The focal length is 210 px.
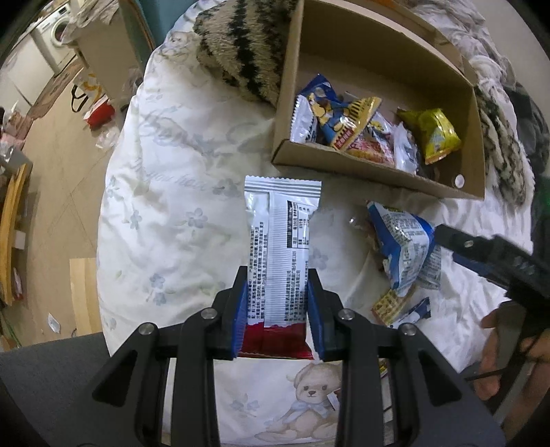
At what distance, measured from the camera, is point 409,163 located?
8.23 inches

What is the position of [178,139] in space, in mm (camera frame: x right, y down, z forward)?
(-118, -97, 222)

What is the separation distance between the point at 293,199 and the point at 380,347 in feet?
0.280

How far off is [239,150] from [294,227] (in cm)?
15.3

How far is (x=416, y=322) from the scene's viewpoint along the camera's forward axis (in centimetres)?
20.3

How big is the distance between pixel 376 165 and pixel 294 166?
0.099 metres

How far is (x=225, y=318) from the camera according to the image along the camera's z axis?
7.4 cm

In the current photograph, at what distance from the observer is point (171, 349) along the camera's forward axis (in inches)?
2.41

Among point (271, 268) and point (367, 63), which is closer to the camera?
point (271, 268)

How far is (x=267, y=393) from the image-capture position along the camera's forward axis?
15.9 centimetres

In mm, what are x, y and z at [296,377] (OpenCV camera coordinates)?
(20, 159, 170)

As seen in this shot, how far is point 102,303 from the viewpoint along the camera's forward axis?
16.6 centimetres

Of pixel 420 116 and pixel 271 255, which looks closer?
pixel 271 255

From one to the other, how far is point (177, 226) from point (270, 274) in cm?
13.8

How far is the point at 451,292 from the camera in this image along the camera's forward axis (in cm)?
21.6

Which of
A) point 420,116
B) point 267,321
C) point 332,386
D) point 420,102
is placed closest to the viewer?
point 267,321

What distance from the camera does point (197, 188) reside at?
211mm
